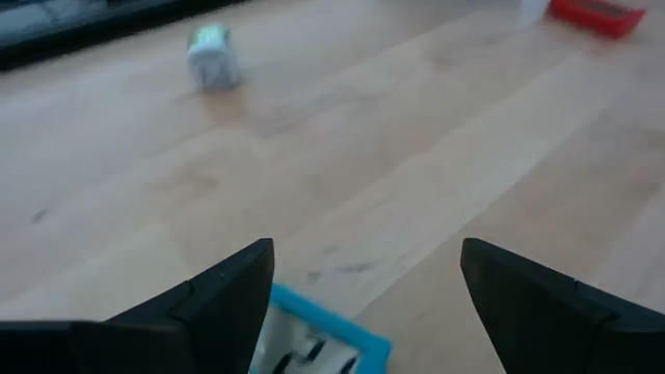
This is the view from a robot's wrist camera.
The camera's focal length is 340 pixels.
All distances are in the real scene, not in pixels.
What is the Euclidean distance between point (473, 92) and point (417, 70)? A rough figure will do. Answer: 44 mm
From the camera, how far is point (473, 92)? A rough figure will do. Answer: 224 mm
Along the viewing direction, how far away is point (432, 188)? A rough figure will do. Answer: 171 mm
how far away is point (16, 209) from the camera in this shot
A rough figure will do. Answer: 166 mm
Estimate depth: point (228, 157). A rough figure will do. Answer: 188 mm
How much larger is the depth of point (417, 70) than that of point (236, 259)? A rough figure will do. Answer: 156 mm
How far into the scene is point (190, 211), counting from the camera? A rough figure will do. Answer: 164 mm
